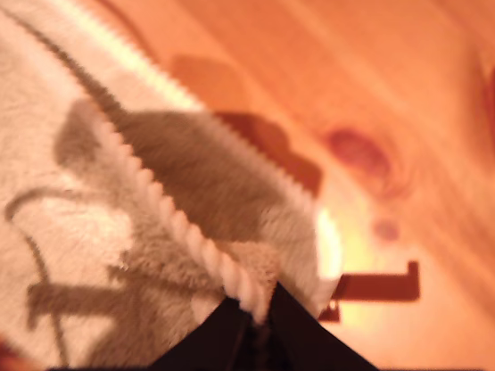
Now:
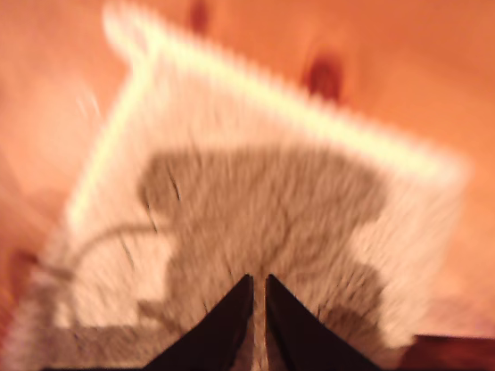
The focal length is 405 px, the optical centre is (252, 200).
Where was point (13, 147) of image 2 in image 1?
out of view
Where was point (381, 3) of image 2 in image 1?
out of view
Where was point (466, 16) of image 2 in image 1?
out of view
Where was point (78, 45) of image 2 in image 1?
out of view
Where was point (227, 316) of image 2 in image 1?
on the gripper
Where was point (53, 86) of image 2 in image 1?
out of view
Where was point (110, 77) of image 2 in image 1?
out of view
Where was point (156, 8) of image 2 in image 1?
out of view
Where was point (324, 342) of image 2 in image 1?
on the gripper
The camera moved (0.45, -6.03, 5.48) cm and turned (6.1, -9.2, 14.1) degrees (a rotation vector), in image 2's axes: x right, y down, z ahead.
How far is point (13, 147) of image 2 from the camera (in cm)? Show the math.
In image 1: out of view, so can't triangulate
Depth ≈ 19.7 cm
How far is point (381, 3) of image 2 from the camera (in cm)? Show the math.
In image 1: out of view, so can't triangulate
Depth ≈ 16.4 cm
